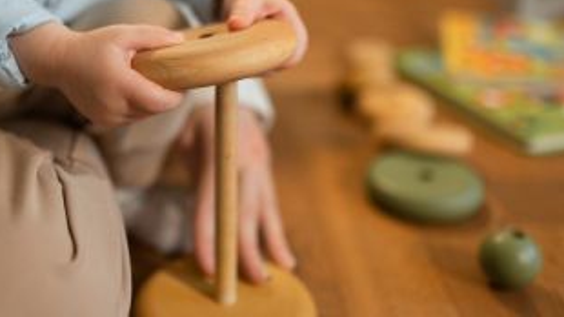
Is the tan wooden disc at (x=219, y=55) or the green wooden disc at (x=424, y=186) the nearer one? tan wooden disc
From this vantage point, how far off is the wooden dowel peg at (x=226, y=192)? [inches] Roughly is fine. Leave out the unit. 31
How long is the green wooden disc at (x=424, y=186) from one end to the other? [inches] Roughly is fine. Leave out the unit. 3
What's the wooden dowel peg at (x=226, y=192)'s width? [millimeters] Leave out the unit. 12
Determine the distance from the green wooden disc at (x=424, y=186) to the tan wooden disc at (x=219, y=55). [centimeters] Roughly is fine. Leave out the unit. 32
